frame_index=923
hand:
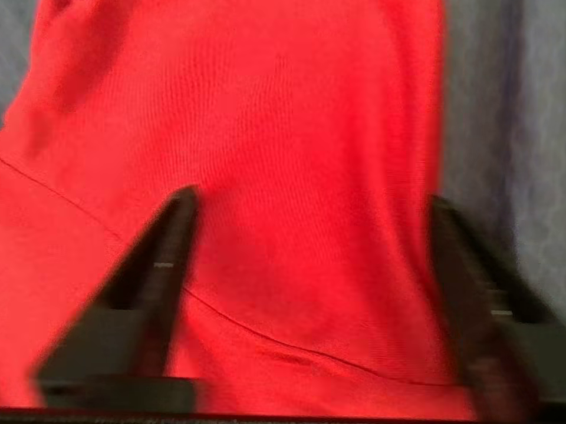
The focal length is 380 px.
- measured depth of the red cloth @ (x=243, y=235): 11.5 centimeters
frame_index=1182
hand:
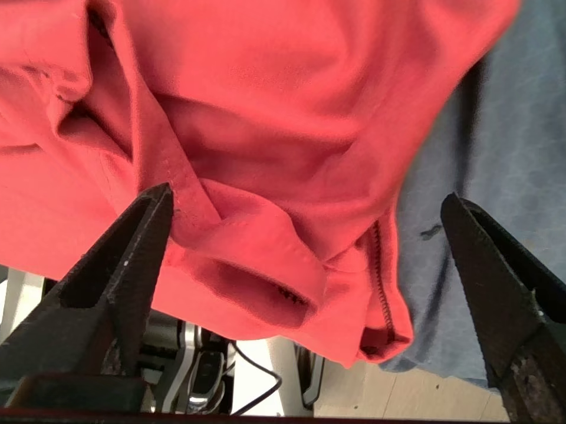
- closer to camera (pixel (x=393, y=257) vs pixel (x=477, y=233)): pixel (x=477, y=233)
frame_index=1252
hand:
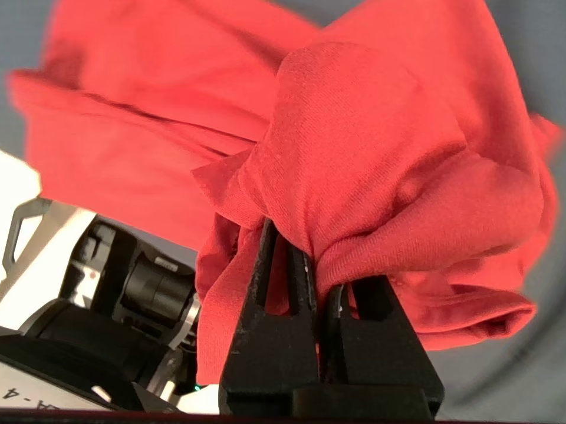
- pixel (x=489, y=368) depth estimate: 28.8 centimeters
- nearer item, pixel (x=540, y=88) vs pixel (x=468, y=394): pixel (x=540, y=88)
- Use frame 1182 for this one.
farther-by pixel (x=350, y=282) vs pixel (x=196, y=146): 2.2 centimeters
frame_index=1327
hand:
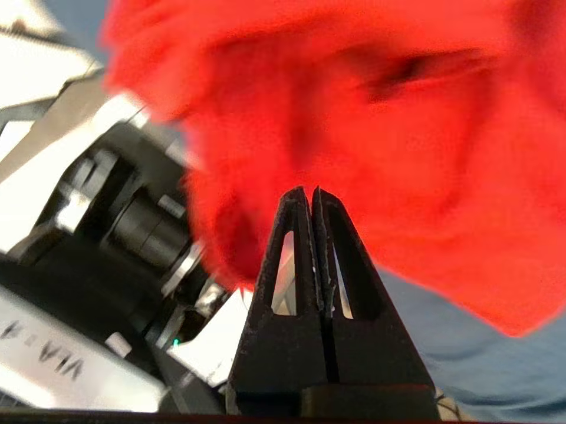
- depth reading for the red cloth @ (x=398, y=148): 17.6 centimeters
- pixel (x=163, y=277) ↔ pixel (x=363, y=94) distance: 59.4 centimeters
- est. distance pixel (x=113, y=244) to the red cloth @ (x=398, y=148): 60.5 centimeters
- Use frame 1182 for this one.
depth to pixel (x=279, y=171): 13.9 centimeters
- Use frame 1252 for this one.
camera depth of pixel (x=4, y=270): 78.3 centimeters
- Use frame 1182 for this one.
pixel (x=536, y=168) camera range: 13.9 centimeters
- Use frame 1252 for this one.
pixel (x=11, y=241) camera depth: 71.6 centimeters
